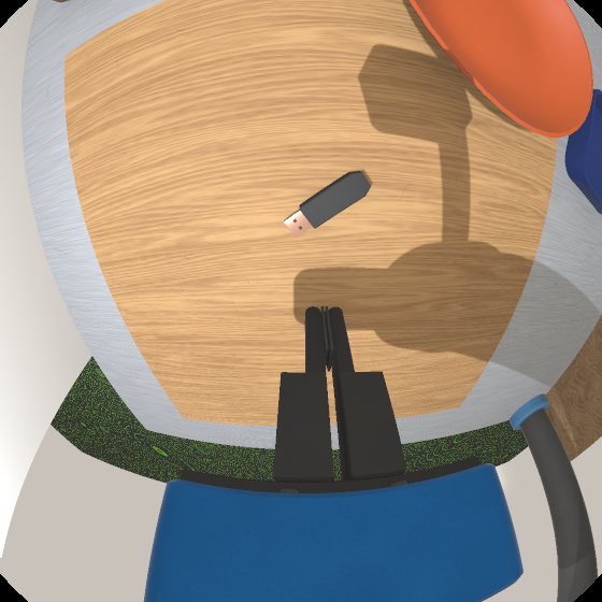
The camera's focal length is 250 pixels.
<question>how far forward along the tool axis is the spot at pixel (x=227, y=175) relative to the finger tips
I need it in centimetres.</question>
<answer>Around 2cm</answer>
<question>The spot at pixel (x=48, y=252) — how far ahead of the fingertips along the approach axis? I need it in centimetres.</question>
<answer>Around 3cm</answer>
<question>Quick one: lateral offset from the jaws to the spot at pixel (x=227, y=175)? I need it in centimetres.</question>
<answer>Left 6cm</answer>
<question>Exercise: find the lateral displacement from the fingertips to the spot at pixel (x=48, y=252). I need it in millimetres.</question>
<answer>Left 252mm</answer>
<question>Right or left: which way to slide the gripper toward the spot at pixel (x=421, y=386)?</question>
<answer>Right</answer>
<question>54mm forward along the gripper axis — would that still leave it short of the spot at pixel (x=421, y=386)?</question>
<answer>No</answer>
